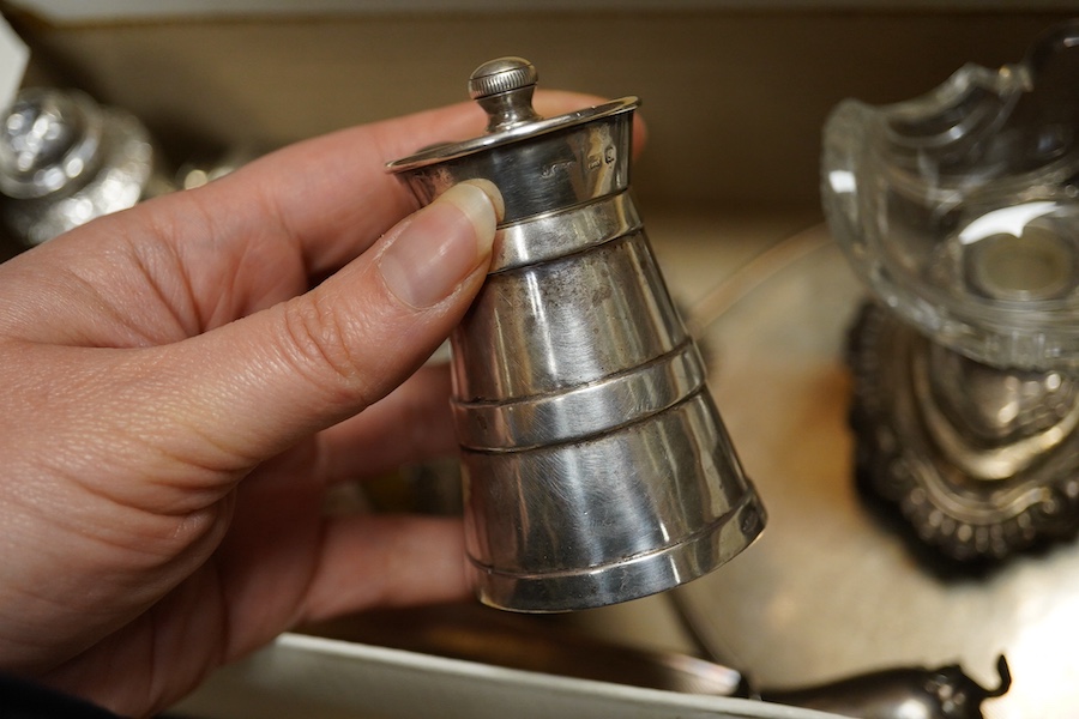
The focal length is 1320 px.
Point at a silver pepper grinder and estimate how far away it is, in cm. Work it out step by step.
Position in the image: (576, 374)
Edge pixels: (513, 58), (624, 599)
Apparent span = sqrt((624 - 513)**2 + (599 - 58)**2) = 552 px
Actual span ~ 8.2 cm
Distance from the camera = focal length * actual span / apparent span = 1320 * 8.2 / 552 = 19.6 cm
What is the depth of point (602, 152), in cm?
19.0
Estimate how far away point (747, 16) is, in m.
0.286
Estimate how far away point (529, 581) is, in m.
0.202
